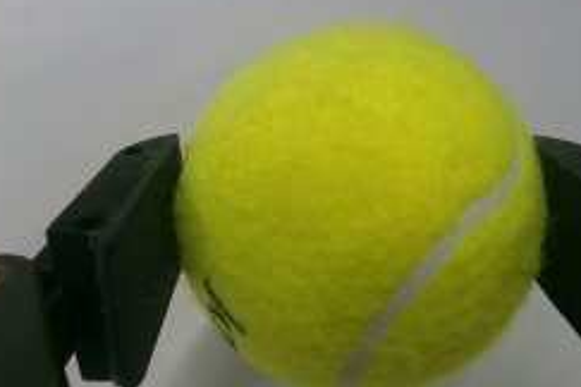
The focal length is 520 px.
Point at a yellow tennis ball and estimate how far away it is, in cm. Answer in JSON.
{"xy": [359, 197], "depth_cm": 8.1}
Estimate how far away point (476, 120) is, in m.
0.086
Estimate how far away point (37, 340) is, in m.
0.062
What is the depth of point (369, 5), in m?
0.204
